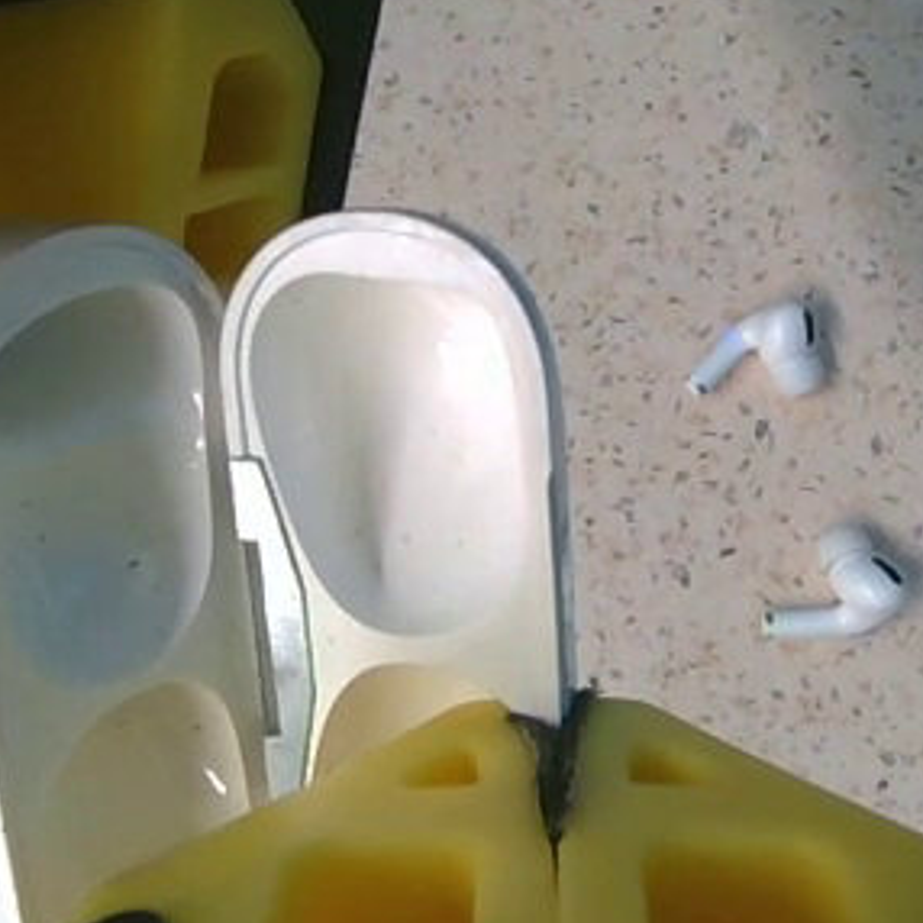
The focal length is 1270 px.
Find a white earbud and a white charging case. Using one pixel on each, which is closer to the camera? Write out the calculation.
White earbud: pixel (782, 337), depth: about 28.6 cm
White charging case: pixel (217, 547), depth: about 9.2 cm
Compare the depths: 9.2 < 28.6
Answer: white charging case
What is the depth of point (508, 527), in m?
0.082
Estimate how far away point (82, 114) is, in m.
0.090
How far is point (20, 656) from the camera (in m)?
0.082
